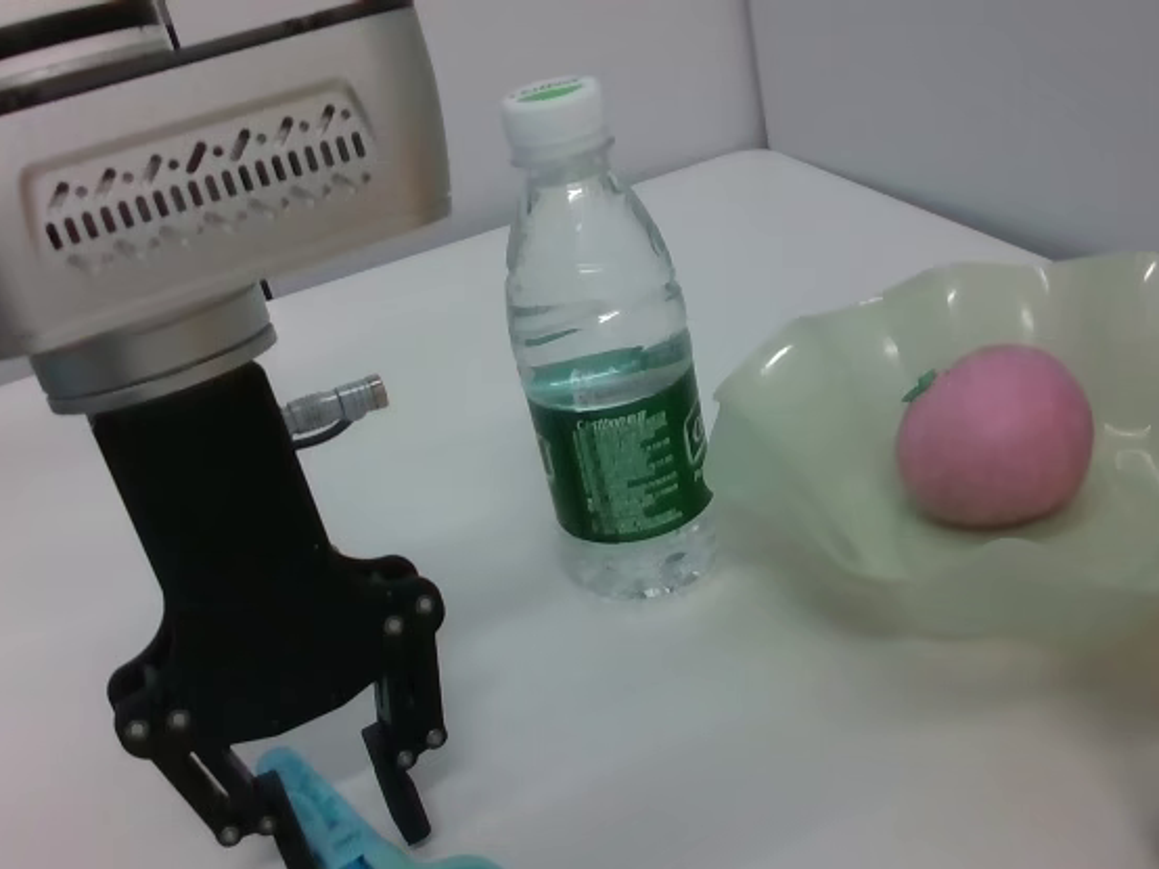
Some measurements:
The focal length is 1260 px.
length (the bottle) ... 17.9 centimetres
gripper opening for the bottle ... 5.9 centimetres
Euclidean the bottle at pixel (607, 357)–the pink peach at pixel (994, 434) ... 13.2 centimetres
